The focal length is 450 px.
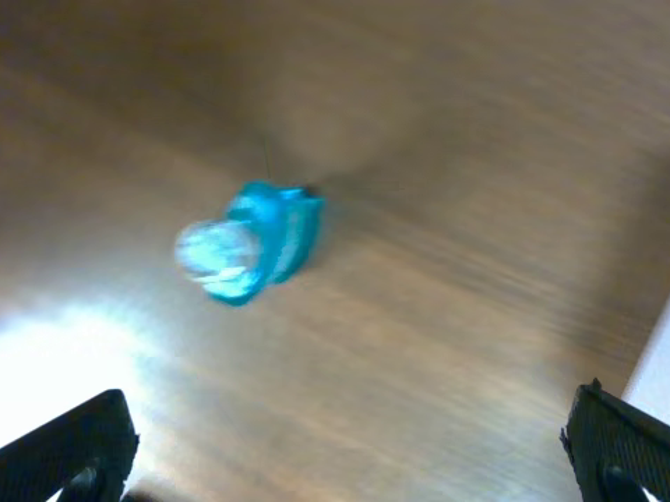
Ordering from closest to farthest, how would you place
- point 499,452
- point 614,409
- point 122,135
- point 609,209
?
1. point 614,409
2. point 609,209
3. point 499,452
4. point 122,135

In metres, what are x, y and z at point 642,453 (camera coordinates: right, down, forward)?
(0.049, 0.032, 0.069)

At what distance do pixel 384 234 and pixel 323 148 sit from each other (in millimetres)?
90

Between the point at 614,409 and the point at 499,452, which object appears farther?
the point at 499,452

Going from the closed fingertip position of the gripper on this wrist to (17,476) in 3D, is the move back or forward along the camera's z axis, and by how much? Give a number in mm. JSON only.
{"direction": "back", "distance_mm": 29}

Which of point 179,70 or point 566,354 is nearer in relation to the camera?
point 566,354

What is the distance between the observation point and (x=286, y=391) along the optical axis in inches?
16.08

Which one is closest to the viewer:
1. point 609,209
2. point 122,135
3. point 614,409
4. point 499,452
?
point 614,409

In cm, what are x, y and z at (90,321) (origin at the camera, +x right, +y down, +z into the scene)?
(-22.9, 6.6, 43.1)

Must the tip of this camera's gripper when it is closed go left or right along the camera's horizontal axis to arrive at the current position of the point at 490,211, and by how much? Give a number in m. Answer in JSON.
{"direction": "right", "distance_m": 0.126}

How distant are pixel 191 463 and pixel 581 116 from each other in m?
0.46

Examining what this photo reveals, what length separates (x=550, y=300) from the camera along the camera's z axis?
36.9 cm

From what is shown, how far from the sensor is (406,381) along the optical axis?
392mm

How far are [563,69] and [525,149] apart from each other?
2.75 inches

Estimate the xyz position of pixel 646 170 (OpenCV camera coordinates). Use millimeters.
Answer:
(250, -64, 351)

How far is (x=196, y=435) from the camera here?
0.42 meters

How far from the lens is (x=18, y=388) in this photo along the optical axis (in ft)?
1.47

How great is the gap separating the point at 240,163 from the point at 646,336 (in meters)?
0.37

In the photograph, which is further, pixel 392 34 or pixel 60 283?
pixel 60 283

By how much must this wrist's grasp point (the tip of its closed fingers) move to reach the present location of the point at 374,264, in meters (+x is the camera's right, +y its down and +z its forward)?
(0.031, -0.023, 0.293)

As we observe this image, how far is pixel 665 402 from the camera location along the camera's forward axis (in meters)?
0.32

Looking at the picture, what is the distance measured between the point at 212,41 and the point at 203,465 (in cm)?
38.3

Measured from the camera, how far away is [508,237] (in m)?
0.37

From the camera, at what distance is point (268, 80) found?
389 mm

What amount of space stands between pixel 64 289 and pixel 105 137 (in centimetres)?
14.7

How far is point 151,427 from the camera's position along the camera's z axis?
431 millimetres

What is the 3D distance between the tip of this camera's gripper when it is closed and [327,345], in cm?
30.9
